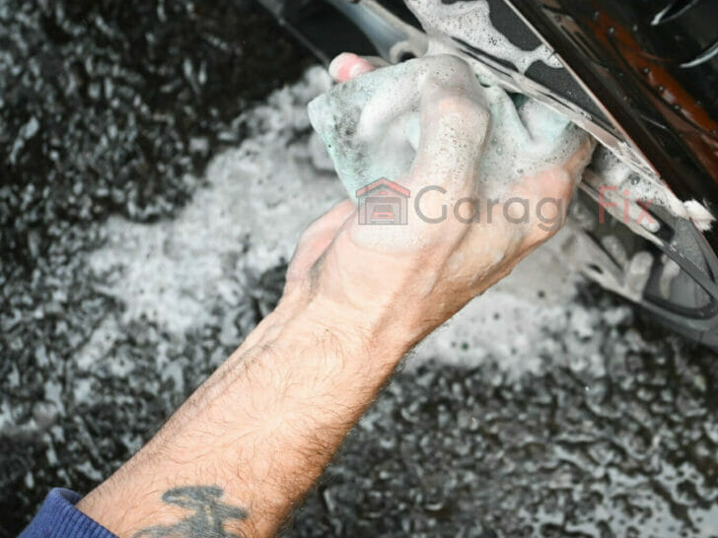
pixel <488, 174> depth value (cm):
64
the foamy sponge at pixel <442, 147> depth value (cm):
62
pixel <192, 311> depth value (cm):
85
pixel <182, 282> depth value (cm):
85
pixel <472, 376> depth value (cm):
83
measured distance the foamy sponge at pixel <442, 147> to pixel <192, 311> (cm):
30
